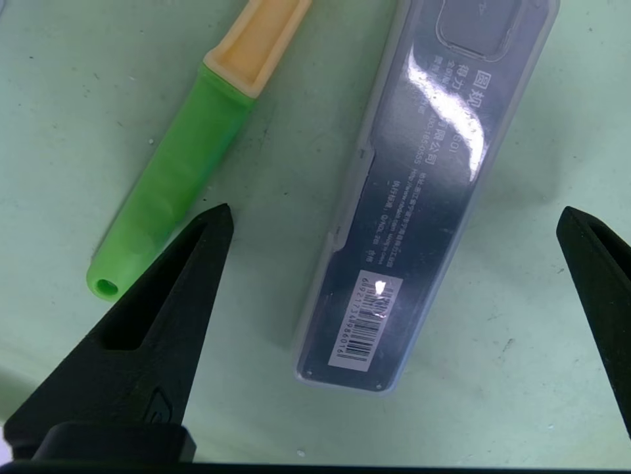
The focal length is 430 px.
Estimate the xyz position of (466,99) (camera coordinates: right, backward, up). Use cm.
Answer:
(3.6, -9.9, 3.3)

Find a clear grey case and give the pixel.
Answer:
[419,178]

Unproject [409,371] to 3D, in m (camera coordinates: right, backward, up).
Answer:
(0.034, -0.149, -0.048)

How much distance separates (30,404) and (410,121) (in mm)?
91

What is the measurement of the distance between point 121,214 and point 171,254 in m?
0.033

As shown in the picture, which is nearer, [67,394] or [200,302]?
[67,394]

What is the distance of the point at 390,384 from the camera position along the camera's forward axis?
0.132 meters

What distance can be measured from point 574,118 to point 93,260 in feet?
0.479

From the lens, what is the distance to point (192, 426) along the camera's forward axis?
0.517 feet

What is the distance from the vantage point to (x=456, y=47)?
9.6 cm

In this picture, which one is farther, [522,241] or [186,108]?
[522,241]

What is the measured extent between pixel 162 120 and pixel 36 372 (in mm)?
96

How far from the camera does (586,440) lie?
0.538 feet

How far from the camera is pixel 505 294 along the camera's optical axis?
0.450ft

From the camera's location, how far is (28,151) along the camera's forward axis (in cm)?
12.0

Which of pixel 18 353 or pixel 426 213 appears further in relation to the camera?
pixel 18 353

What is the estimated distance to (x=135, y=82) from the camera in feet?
0.372

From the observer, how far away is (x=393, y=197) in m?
0.108
